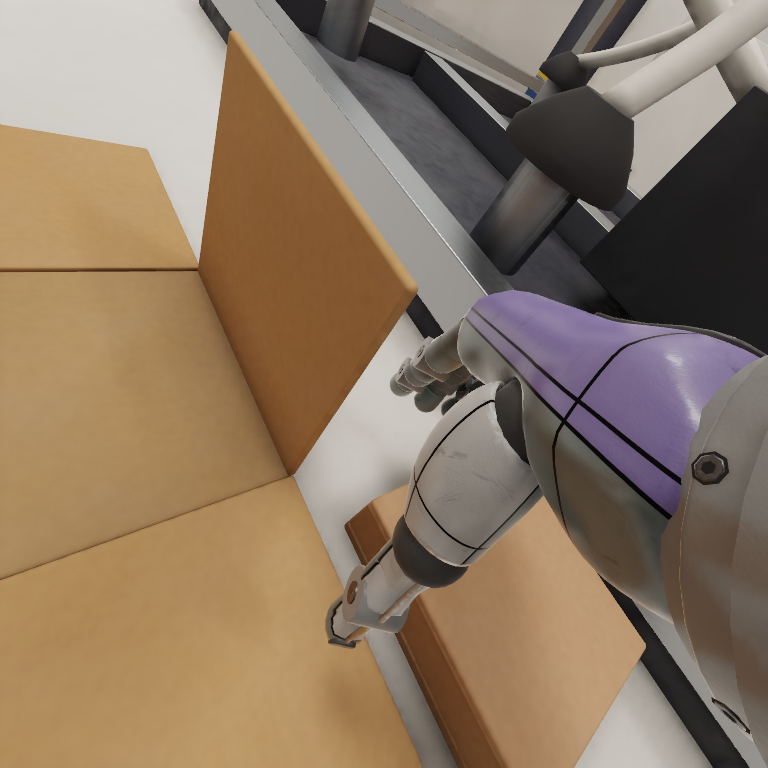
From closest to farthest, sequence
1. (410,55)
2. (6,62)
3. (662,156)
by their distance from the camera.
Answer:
1. (6,62)
2. (410,55)
3. (662,156)

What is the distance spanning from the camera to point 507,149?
25.29 inches

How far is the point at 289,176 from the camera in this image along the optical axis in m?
0.157

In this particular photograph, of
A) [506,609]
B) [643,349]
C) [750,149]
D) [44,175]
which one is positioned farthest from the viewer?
[750,149]

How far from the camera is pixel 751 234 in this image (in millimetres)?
347

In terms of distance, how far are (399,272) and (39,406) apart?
0.589 feet

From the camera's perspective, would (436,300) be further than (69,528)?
Yes

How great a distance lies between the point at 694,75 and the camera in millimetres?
281

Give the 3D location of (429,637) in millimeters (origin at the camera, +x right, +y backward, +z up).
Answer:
(20, -172, -110)

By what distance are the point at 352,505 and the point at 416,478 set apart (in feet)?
0.440

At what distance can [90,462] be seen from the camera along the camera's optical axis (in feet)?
0.580

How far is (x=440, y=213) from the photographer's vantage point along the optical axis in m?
0.328

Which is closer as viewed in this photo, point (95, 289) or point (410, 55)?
point (95, 289)

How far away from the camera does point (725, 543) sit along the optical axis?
0.139 ft

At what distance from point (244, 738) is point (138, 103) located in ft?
1.557

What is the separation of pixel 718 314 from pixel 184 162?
506 millimetres

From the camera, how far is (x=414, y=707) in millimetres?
180

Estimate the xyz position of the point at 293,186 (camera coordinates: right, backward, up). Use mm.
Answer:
(-36, -156, 78)

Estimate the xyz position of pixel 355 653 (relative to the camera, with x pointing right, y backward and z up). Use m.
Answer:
(-0.013, -0.178, -0.122)

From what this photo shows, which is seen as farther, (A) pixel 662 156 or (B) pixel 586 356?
(A) pixel 662 156

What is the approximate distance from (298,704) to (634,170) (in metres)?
3.329

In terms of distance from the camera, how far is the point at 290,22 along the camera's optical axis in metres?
0.453

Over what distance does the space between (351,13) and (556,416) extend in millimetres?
667
